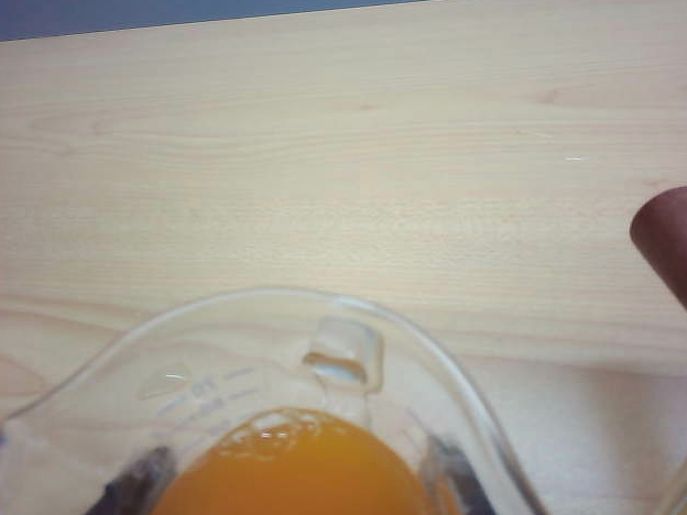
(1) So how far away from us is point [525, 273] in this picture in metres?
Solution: 0.163 m, roughly.
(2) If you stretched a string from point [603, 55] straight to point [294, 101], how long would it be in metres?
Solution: My estimate is 0.176 m.
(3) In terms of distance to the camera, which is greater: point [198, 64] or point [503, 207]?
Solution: Point [198, 64] is deeper.
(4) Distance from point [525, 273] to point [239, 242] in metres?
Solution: Somewhere around 0.107 m.
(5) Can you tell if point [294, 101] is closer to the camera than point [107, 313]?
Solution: no
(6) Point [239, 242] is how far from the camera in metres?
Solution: 0.198 m or so.
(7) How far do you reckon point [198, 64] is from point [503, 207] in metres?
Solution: Roughly 0.270 m in a straight line.
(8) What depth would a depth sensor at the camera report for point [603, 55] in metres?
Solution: Roughly 0.281 m.
